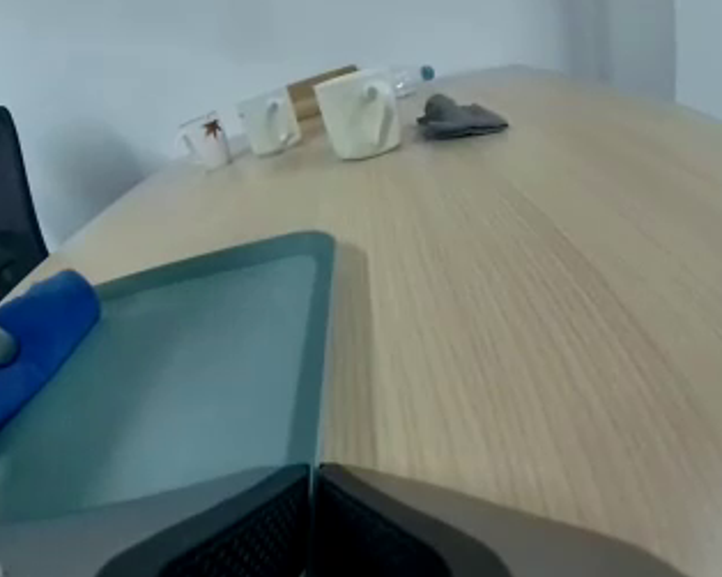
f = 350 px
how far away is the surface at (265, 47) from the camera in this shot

73.3 cm

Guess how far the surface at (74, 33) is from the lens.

63.7 cm

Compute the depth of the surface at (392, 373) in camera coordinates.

14.2 cm

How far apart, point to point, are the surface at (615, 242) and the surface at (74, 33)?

122.1 cm

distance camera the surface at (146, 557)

4.9 cm

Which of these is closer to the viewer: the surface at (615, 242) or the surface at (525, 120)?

The surface at (615, 242)

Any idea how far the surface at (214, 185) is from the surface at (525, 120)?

41.7 cm

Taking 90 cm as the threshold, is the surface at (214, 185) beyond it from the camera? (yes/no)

No

